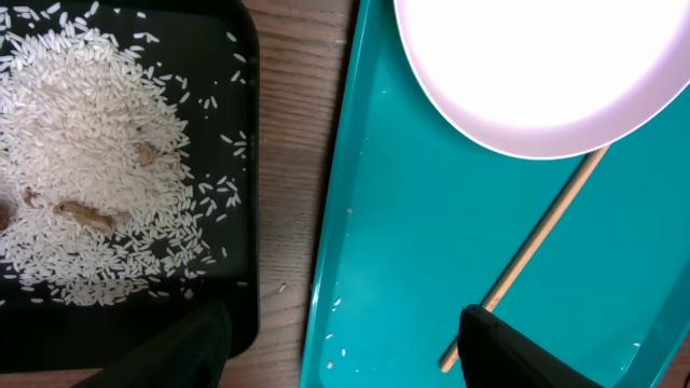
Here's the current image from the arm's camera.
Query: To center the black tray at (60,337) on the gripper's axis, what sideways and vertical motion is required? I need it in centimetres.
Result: left by 16 cm and down by 9 cm
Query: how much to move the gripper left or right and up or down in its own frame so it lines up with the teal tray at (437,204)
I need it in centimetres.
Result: right by 6 cm and down by 3 cm
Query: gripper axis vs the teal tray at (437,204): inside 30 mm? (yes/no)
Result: no
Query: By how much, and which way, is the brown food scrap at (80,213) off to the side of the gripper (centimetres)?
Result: left by 14 cm
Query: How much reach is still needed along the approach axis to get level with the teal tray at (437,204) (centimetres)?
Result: 12 cm
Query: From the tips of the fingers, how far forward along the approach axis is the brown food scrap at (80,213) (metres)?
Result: 0.09 m
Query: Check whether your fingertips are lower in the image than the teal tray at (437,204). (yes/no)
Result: yes
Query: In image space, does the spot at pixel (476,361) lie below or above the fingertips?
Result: below
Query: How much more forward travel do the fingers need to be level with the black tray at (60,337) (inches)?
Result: 3 in
